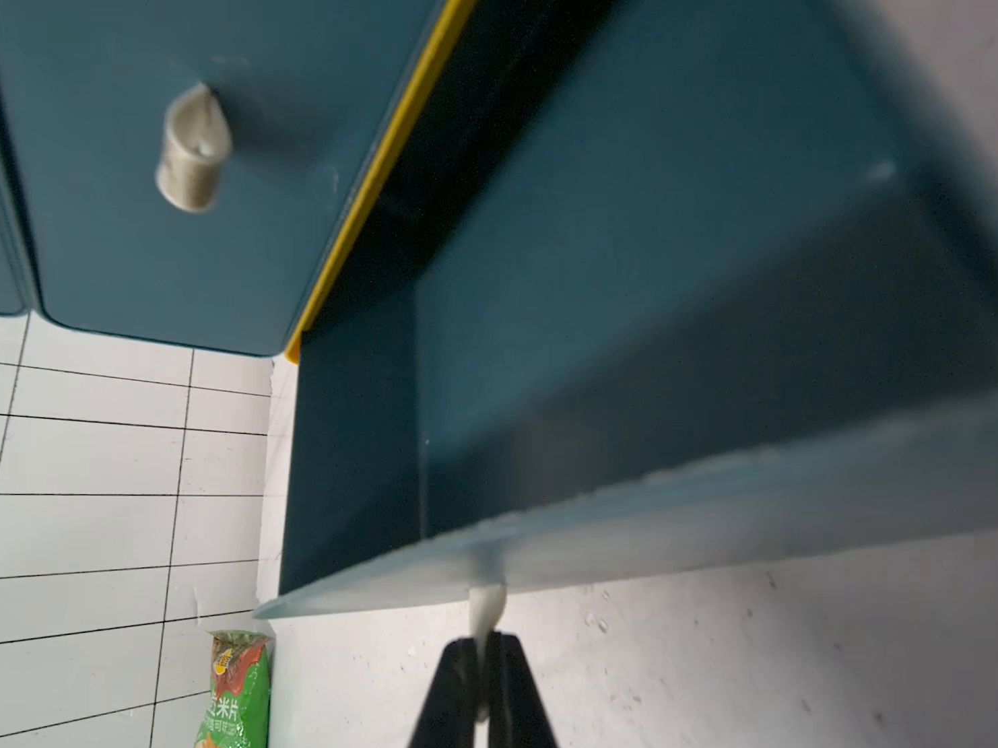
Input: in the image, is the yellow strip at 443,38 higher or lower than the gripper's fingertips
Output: higher
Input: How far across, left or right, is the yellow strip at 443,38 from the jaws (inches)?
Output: 0.4 left
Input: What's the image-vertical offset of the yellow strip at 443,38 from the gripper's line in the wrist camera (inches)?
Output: 4.3 up
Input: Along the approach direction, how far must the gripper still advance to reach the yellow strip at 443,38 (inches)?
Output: 2.0
